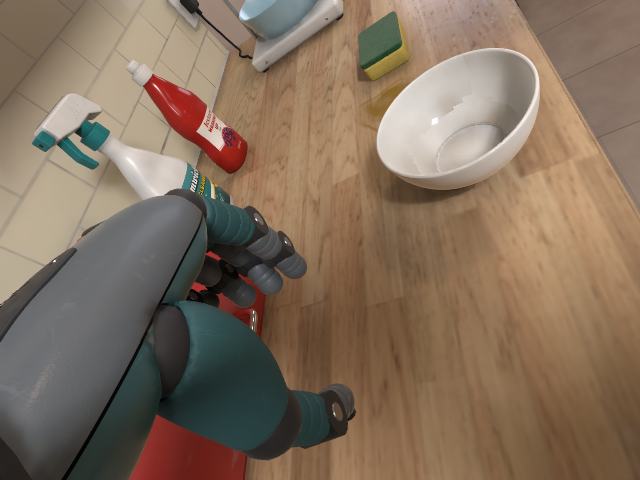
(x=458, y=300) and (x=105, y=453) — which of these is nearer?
(x=105, y=453)

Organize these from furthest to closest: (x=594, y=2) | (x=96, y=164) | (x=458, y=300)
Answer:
1. (x=594, y=2)
2. (x=96, y=164)
3. (x=458, y=300)

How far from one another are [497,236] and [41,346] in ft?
1.131

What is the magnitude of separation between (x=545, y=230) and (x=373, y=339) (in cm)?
17.4

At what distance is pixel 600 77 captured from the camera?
1416mm

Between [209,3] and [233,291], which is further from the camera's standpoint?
[209,3]

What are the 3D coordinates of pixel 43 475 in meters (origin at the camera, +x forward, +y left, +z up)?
(0.060, 0.042, -0.036)

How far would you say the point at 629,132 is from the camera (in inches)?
49.45

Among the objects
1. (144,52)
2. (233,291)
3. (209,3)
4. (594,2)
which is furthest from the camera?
(594,2)

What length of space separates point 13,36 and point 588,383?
816 millimetres

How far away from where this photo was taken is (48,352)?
71 millimetres

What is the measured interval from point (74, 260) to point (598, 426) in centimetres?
29.6

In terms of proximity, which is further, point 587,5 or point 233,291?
point 587,5

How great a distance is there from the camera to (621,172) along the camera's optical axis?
1210 mm

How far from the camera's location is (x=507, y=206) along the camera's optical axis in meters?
0.356

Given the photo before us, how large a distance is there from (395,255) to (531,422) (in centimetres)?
18.6

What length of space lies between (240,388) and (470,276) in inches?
11.31

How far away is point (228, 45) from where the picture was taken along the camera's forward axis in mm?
1109

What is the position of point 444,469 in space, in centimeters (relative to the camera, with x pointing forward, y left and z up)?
(28.3, -8.9, -16.4)

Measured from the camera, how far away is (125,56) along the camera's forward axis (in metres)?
0.763

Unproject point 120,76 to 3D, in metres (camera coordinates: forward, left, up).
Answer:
(0.736, 0.370, 0.304)

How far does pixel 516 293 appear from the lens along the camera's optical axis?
31.4cm

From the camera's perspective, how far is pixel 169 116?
616mm
